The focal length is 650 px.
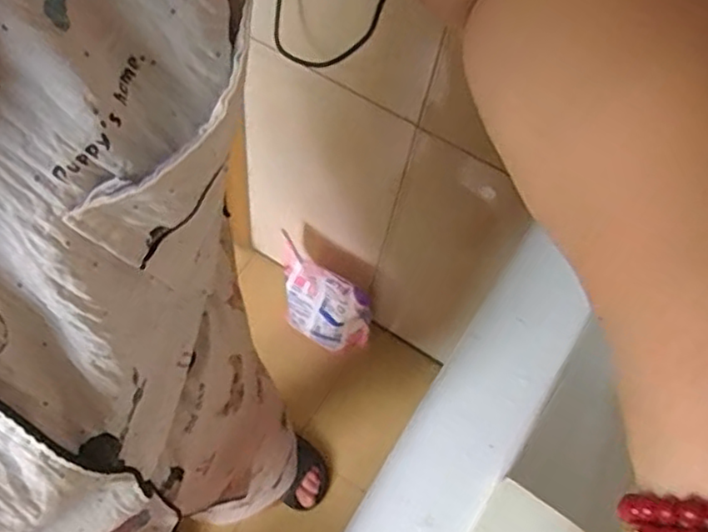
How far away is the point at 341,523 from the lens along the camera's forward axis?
1129 millimetres

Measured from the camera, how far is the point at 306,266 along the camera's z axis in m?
1.174

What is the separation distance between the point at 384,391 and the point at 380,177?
45.8 cm

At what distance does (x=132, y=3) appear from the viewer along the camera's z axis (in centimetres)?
16.3

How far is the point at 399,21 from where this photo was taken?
0.790 m

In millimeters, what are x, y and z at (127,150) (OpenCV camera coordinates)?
(-61, -31, 174)

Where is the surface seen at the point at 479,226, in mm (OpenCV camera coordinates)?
(177, -55, 940)

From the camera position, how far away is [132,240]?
19.5 cm

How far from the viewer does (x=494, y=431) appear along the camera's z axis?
1.284ft

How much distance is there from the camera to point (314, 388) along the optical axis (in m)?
1.259

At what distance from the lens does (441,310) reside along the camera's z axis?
3.755ft

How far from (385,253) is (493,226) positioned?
23.8 cm

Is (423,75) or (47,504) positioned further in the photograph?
(423,75)

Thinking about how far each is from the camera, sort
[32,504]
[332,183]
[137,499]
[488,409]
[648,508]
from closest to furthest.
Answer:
1. [648,508]
2. [32,504]
3. [137,499]
4. [488,409]
5. [332,183]

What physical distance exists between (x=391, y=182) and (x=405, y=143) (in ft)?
0.328

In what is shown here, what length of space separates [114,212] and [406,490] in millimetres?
270

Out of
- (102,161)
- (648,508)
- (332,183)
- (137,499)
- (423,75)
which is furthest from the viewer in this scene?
(332,183)

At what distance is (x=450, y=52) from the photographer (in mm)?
769

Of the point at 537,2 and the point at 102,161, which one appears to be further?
the point at 537,2

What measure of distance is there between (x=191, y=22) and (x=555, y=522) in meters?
0.318

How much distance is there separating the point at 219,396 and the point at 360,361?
0.914 meters

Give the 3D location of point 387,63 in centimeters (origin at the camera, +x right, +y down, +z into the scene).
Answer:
(4.1, -25.1, 83.1)

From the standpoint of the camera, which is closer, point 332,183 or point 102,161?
point 102,161
